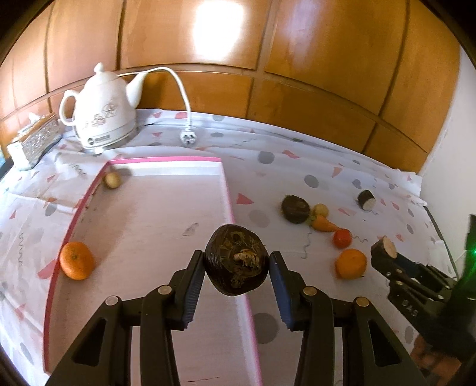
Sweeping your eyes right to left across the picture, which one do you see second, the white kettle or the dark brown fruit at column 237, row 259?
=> The white kettle.
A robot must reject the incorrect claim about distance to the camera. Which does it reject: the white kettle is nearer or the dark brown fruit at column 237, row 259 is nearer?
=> The white kettle is nearer.
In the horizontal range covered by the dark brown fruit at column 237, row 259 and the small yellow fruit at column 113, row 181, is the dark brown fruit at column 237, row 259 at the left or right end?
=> Right.
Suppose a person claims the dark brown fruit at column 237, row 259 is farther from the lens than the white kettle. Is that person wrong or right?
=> Wrong.
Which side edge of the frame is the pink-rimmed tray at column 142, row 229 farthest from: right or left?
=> Right.
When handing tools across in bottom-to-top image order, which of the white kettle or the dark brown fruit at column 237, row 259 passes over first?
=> The dark brown fruit.
